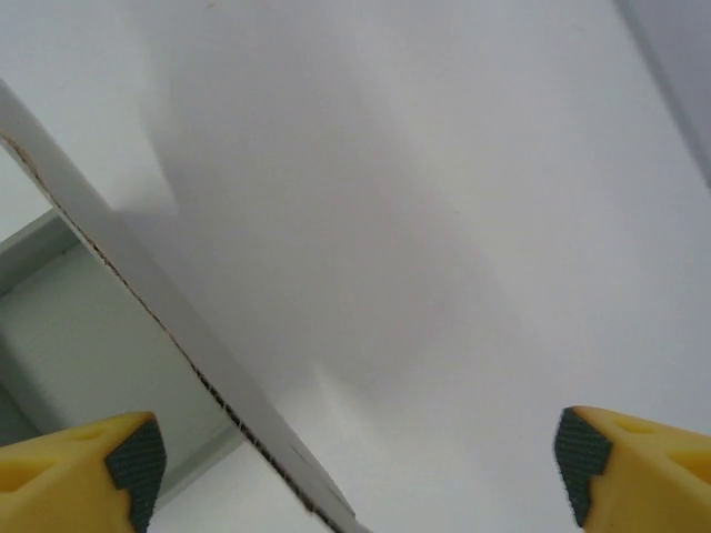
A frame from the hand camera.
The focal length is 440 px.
From where the camera is, is point x=230, y=364 the more distant one compared to point x=629, y=505? (yes/no)
yes
From where the camera is, is point x=7, y=231 the more distant one compared to point x=603, y=237? (yes/no)
no
From this vantage point, how far off is point x=593, y=394?
About 28.9 centimeters from the camera.
Please estimate how far point x=629, y=505 lies from point x=192, y=46.
Just about 31.4 centimeters.
